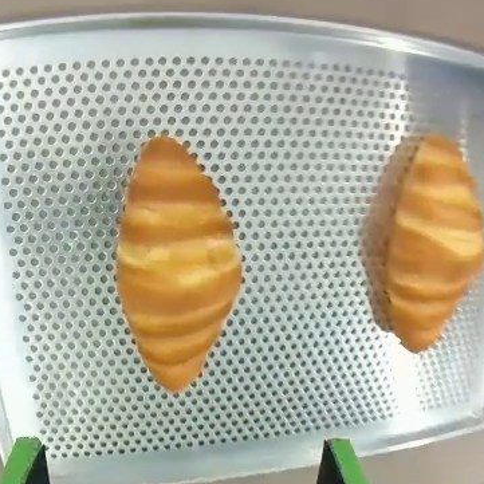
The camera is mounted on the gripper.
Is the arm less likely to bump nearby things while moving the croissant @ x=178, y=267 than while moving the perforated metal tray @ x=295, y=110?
Yes.
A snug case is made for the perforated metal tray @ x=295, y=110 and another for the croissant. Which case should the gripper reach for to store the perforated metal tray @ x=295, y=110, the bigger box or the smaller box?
The bigger box.
